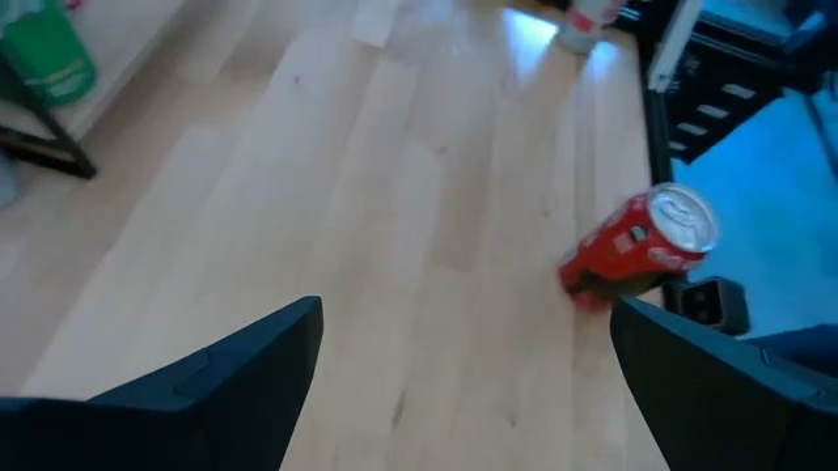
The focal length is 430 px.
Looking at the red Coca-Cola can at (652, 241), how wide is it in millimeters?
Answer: 62 mm, roughly.
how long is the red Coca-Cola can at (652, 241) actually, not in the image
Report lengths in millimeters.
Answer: I'd say 125 mm.
